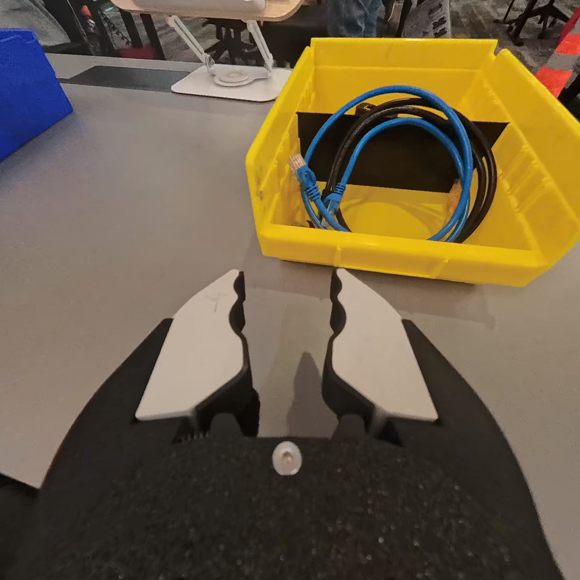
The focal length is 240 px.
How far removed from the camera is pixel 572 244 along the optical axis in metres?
0.15

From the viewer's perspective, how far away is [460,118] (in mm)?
220

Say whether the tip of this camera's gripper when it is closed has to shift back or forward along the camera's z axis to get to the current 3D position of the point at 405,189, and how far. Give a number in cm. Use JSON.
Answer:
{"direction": "forward", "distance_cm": 14.9}

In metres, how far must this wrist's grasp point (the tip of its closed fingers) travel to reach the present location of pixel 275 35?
1.71

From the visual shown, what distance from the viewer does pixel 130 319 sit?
8.28 inches

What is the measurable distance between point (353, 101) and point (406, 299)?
19.3cm

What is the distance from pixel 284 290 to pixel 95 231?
0.23 m

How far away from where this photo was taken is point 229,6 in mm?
344

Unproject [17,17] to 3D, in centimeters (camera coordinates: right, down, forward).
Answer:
(-96.1, -96.3, 86.0)

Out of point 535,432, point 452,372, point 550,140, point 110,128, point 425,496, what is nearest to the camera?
point 425,496

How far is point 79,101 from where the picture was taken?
18.60 inches

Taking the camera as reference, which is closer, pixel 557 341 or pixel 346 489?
pixel 346 489

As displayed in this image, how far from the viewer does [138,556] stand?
0.04 meters

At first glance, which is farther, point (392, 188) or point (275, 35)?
point (275, 35)

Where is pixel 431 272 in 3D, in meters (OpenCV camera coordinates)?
(0.109, -0.013, 0.188)

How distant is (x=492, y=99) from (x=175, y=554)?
1.294 ft

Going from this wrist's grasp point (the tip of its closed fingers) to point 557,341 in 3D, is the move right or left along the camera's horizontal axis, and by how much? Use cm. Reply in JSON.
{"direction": "right", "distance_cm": 20.9}

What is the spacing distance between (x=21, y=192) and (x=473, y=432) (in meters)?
0.49

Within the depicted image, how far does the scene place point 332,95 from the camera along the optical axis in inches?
13.47

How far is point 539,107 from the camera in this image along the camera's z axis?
7.54 inches

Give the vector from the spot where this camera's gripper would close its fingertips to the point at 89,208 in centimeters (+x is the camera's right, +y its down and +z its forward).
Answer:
(-24.1, -8.9, 15.1)

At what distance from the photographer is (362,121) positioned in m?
0.23

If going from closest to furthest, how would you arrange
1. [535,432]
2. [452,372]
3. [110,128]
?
[452,372] → [535,432] → [110,128]

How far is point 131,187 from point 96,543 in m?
0.37

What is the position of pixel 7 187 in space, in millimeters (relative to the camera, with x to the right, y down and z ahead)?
(-373, -135, 321)

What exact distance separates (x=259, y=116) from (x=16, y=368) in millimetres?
458

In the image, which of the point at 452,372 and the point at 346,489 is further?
the point at 452,372
